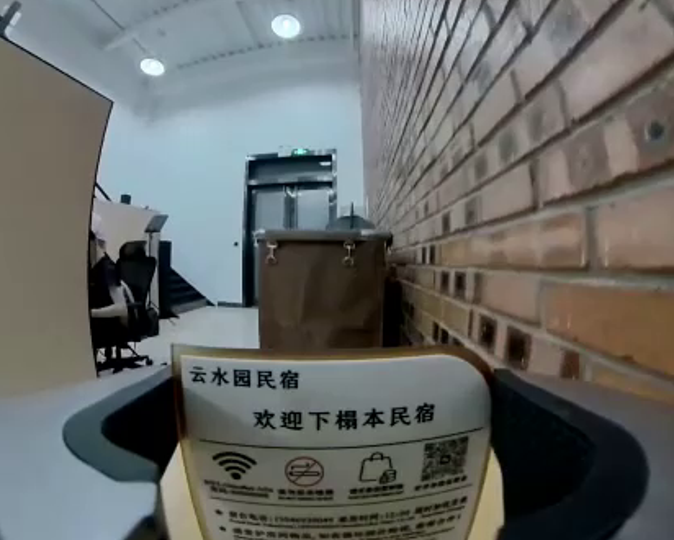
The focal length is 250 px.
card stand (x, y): (336, 477)
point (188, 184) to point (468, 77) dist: 16.9 feet.
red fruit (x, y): No red fruit in view.
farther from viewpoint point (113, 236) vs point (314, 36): Point (314, 36).
